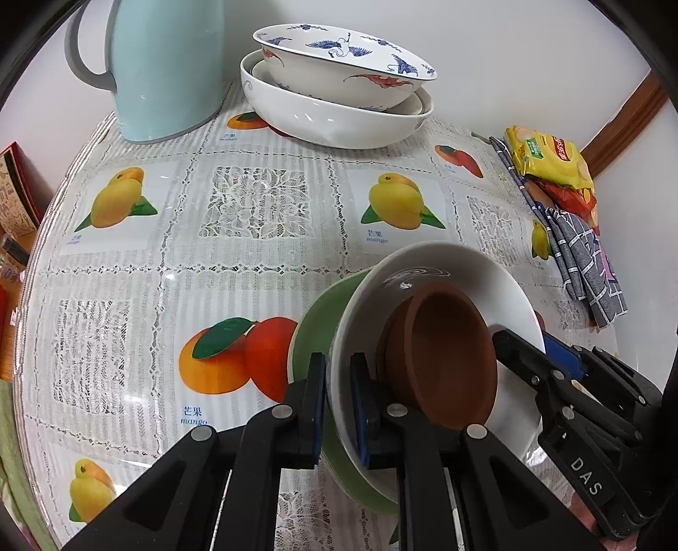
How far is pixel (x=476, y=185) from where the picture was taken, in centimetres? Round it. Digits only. 27
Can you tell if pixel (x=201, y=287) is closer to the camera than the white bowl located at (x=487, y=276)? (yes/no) No
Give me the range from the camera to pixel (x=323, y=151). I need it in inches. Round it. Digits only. 9
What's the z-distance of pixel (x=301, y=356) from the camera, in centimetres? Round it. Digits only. 12
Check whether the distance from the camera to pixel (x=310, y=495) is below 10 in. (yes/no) Yes
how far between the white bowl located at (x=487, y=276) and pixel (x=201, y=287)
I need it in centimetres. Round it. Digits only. 17
